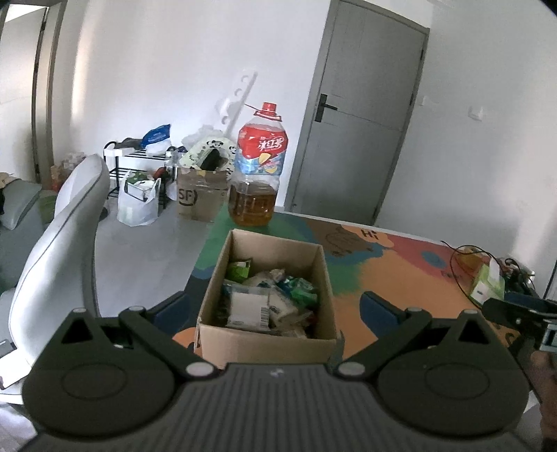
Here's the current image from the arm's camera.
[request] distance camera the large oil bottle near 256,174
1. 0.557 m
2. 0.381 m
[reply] 1.
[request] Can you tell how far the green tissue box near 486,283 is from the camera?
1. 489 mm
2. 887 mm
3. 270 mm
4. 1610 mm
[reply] 1.
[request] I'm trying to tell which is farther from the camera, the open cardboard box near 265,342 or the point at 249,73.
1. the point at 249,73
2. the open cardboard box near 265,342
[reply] 1.
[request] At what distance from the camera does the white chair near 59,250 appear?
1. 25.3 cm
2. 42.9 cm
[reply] 1.
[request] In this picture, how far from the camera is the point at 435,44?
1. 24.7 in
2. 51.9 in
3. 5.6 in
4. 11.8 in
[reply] 2.
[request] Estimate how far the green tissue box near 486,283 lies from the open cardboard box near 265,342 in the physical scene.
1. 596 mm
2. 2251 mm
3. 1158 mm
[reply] 1.
